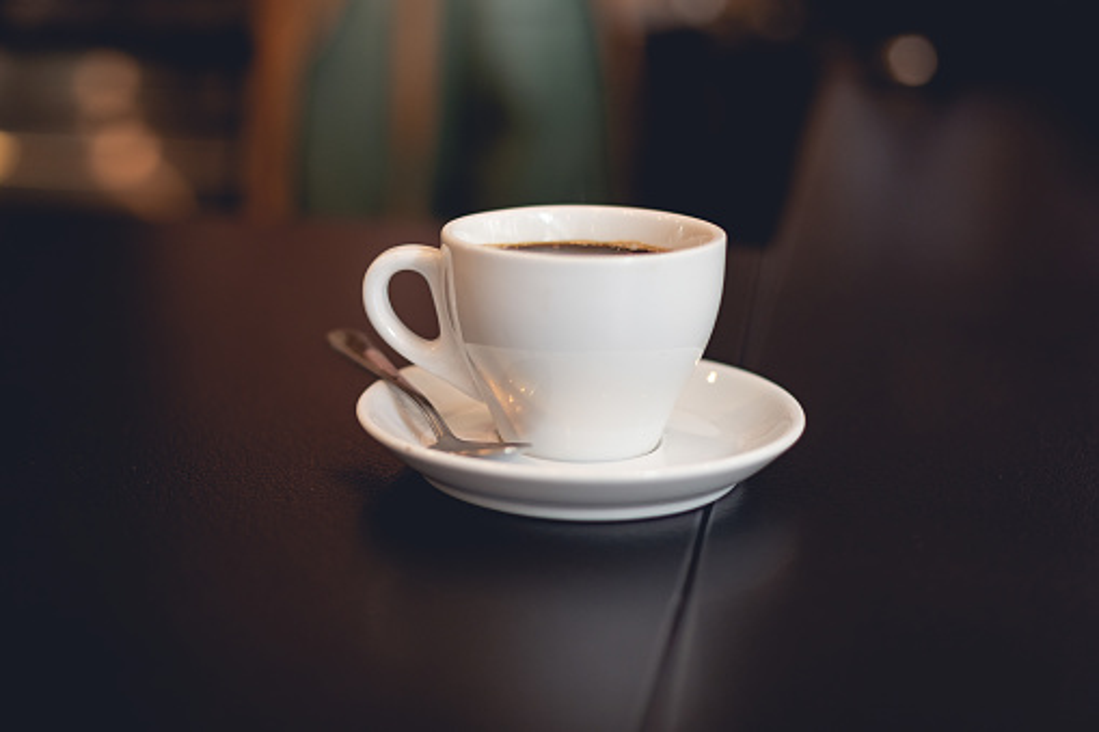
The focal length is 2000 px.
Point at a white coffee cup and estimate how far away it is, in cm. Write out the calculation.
Position in the image: (562, 322)
Endpoints: (368, 305), (709, 331)
Size in the image = √((709 − 368)² + (331 − 305)²) = 342 px
Physical size ≈ 10.8 cm
Distance = focal length × physical size / size in the image = 2000 × 10.8 / 342 = 63.2 cm
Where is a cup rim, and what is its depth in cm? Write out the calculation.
Position in the image: (560, 208)
Endpoints: (443, 227), (724, 229)
Size in the image = √((724 − 443)² + (229 − 227)²) = 281 px
Physical size ≈ 9.0 cm
Distance = focal length × physical size / size in the image = 2000 × 9.0 / 281 = 64.1 cm
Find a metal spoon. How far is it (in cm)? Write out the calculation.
Position in the image: (426, 407)
Endpoints: (331, 331), (510, 454)
Size in the image = √((510 − 331)² + (454 − 331)²) = 217 px
Physical size ≈ 7.6 cm
Distance = focal length × physical size / size in the image = 2000 × 7.6 / 217 = 70.0 cm
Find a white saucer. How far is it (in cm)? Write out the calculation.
Position in the image: (599, 491)
Endpoints: (383, 443), (793, 443)
Size in the image = 793 − 383 = 410 px
Physical size ≈ 12.3 cm
Distance = focal length × physical size / size in the image = 2000 × 12.3 / 410 = 60.0 cm
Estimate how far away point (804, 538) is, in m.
0.583
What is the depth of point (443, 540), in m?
0.577
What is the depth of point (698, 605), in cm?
54.0
